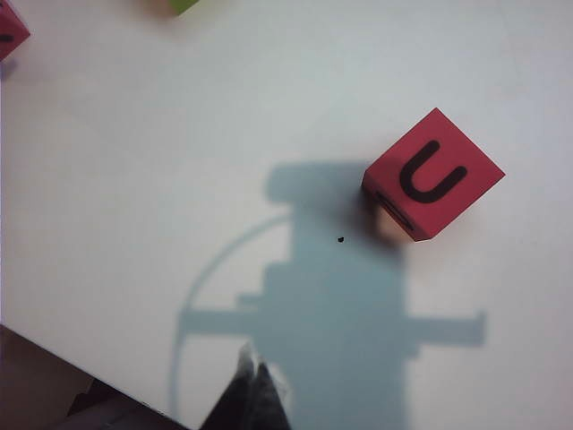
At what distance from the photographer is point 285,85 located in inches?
11.09

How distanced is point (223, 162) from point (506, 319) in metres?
0.21

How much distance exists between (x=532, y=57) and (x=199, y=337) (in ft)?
0.93

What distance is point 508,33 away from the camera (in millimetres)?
266

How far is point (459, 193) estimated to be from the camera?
21.1 cm

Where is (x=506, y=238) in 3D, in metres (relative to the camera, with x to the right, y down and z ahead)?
(0.133, 0.016, 0.253)

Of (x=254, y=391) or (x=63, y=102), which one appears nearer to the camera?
(x=254, y=391)

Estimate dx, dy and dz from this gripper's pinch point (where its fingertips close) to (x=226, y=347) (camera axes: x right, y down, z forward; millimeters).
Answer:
(-34, 50, 171)

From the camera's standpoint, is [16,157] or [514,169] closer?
[514,169]

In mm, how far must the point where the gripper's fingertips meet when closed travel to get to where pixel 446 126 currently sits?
171

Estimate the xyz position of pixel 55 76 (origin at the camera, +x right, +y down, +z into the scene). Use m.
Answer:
(-0.175, -0.102, 0.304)

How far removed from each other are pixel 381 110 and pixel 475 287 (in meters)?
0.13

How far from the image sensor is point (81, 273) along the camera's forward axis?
0.934 ft

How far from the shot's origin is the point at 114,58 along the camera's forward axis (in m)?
0.30

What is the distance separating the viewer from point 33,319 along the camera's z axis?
285 mm

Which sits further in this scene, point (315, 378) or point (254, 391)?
point (315, 378)

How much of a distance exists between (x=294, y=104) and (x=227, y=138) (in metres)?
0.05

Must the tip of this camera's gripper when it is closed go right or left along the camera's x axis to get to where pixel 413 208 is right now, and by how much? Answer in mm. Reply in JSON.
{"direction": "right", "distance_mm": 73}

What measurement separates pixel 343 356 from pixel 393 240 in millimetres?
80

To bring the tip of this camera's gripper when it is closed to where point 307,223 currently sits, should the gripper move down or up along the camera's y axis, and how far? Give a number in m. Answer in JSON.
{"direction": "up", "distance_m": 0.031}

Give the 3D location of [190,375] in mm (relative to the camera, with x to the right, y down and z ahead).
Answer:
(-66, 106, 268)

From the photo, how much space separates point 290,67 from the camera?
0.28 meters

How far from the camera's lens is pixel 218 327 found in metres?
0.27

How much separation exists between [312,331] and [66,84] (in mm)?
251

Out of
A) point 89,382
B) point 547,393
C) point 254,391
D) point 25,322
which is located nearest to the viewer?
point 254,391

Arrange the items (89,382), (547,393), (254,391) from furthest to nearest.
(89,382) → (547,393) → (254,391)

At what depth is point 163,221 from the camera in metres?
0.28
